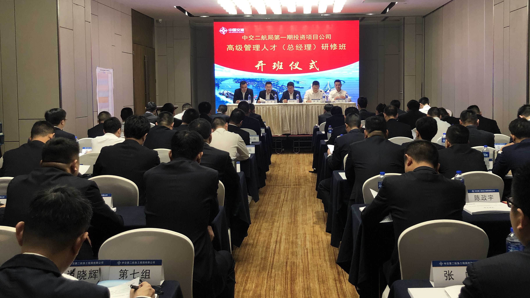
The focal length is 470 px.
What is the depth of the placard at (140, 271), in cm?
184.6
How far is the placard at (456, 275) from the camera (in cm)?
180.3
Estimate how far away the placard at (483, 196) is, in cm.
304.5
